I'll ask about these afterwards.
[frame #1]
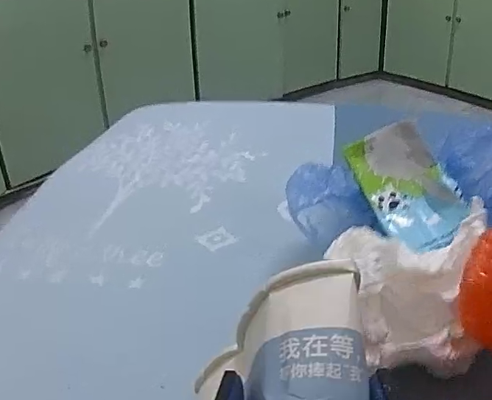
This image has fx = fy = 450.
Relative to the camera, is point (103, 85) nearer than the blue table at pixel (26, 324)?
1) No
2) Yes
1
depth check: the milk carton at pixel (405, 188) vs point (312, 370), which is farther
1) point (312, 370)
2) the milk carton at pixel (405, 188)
2
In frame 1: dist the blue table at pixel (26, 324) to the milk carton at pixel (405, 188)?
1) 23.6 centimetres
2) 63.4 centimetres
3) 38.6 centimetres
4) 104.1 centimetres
1
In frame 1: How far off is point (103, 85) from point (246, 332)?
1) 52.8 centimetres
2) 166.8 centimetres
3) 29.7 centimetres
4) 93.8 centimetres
2
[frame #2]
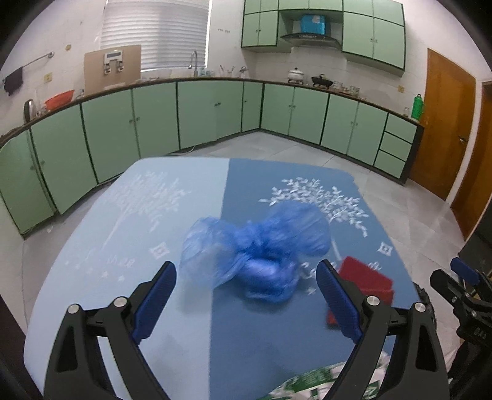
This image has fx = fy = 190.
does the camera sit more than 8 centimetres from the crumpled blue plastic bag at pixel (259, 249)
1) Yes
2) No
1
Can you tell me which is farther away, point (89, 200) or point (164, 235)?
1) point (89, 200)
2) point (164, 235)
1
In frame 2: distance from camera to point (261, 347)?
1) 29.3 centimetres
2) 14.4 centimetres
2
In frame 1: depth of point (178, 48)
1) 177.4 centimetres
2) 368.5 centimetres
1
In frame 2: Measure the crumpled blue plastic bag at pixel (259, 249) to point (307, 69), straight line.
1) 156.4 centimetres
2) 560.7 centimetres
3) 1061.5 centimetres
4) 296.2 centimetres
4
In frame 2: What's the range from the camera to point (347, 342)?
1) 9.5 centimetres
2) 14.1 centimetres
2
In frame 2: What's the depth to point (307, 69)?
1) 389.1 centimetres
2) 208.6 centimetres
2
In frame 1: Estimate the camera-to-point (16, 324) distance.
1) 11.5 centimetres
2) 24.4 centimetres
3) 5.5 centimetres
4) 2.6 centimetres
2
